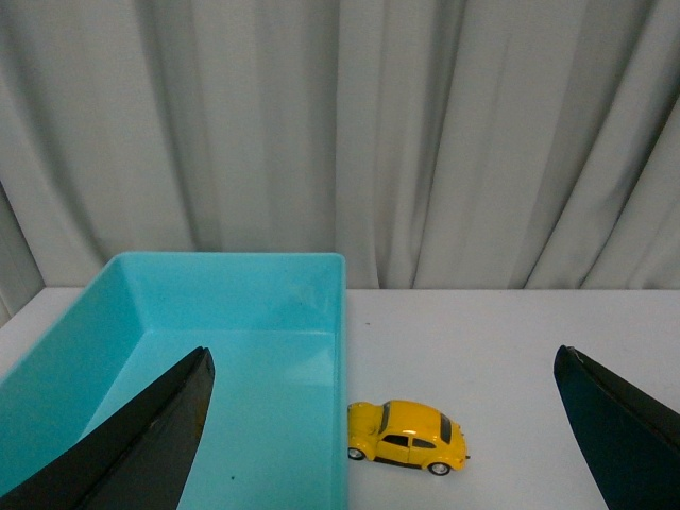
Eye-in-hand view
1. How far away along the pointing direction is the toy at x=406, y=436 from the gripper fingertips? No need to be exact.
About 15 cm
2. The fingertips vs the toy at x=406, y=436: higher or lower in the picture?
Higher
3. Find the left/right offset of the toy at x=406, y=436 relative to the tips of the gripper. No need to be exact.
Right 5 cm
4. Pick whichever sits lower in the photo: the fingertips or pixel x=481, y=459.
Pixel x=481, y=459
